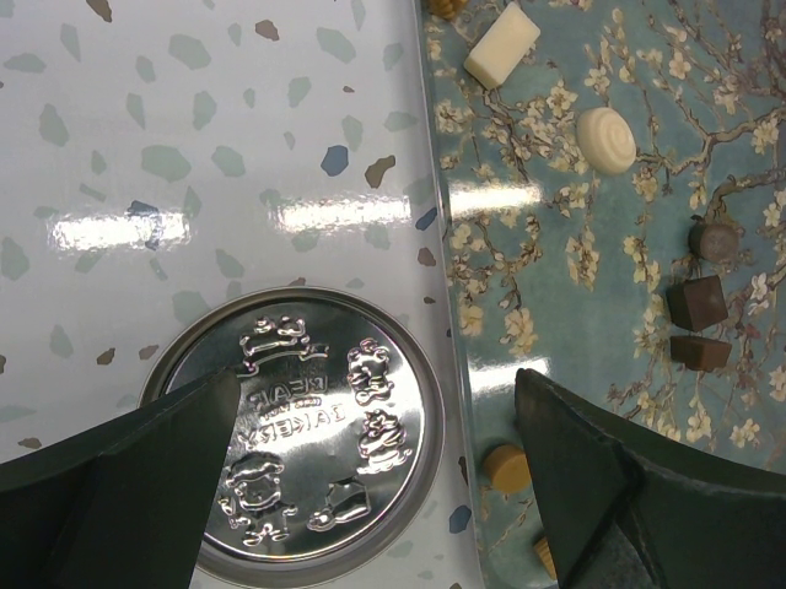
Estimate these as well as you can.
(1) To wedge a folded napkin into the gap between the embossed silver lid and the cream block located at 511,36, which side of the cream block located at 511,36 should it go against, from the camera's view: right or left?
Solution: left
(2) To keep the embossed silver lid from colliding with the cream block located at 511,36, which sideways direction in the image should it not be moved, right or left?
Solution: right
